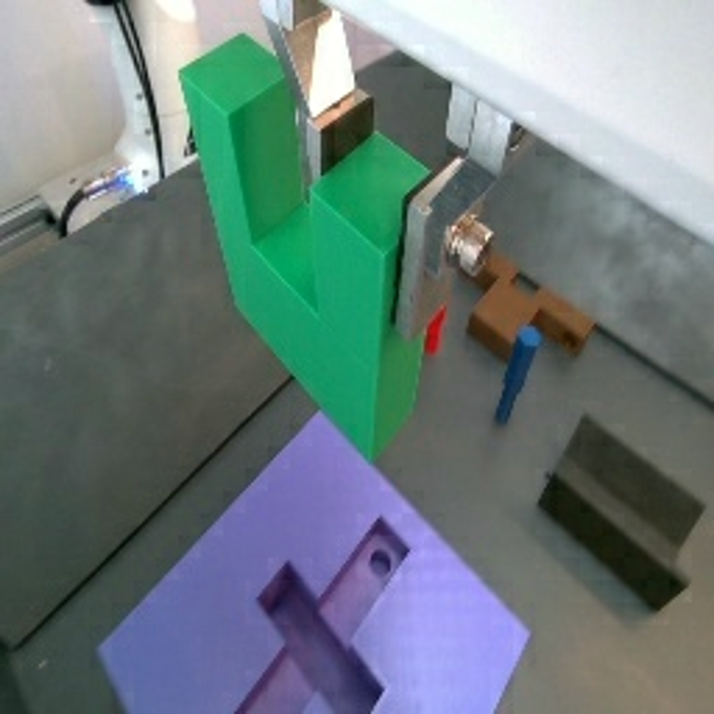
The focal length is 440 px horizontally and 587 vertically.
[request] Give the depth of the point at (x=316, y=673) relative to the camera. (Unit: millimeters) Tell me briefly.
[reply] The camera depth at the point at (x=316, y=673) is 350 mm.
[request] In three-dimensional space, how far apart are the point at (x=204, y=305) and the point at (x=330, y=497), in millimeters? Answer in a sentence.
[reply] The point at (x=204, y=305) and the point at (x=330, y=497) sit about 203 mm from each other.
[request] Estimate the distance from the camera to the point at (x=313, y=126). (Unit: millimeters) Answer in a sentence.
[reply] From the lens, the point at (x=313, y=126) is about 132 mm away.
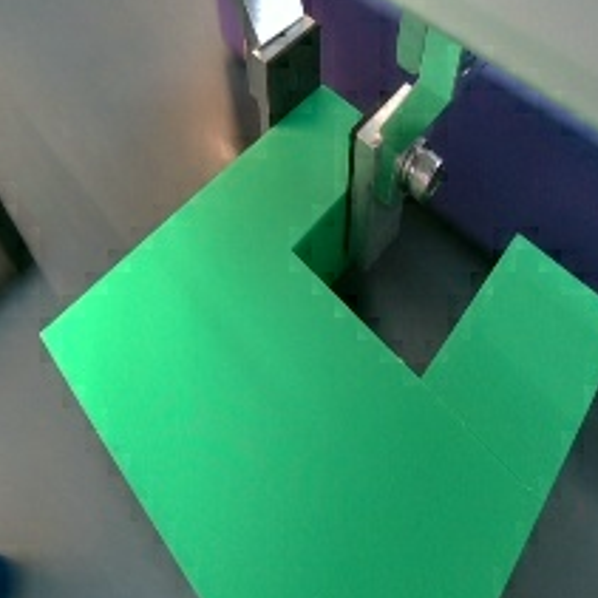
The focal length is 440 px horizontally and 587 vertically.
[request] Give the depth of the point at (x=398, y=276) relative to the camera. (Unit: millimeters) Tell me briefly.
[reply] The camera depth at the point at (x=398, y=276) is 163 mm.
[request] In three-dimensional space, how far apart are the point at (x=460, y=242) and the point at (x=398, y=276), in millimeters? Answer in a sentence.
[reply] The point at (x=460, y=242) and the point at (x=398, y=276) sit about 29 mm from each other.
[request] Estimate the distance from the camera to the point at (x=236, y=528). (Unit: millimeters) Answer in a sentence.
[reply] From the lens, the point at (x=236, y=528) is about 91 mm away.
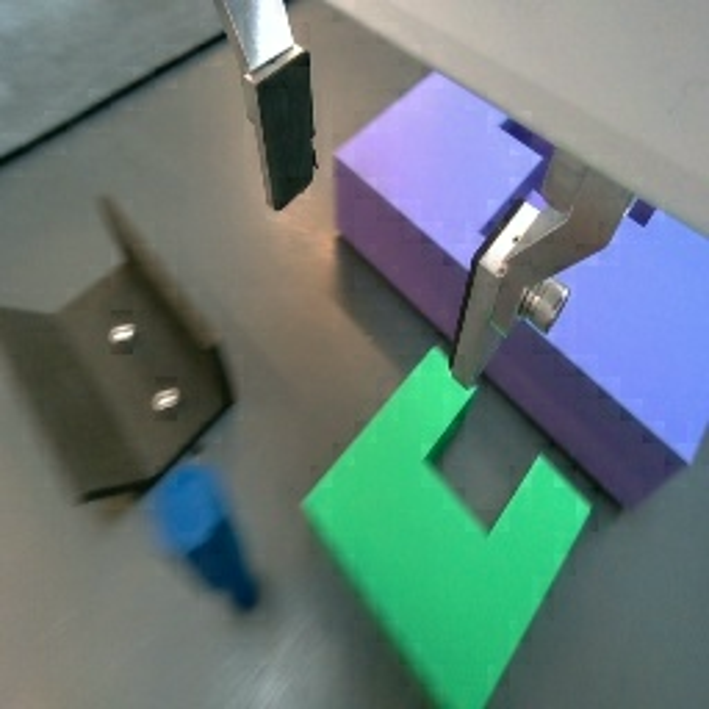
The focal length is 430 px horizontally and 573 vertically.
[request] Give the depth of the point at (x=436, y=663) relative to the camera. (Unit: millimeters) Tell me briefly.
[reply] The camera depth at the point at (x=436, y=663) is 180 mm.
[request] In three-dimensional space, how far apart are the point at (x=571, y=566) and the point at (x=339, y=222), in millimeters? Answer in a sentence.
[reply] The point at (x=571, y=566) and the point at (x=339, y=222) sit about 218 mm from each other.
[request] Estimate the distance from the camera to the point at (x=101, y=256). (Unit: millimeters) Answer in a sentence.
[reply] From the lens, the point at (x=101, y=256) is about 312 mm away.
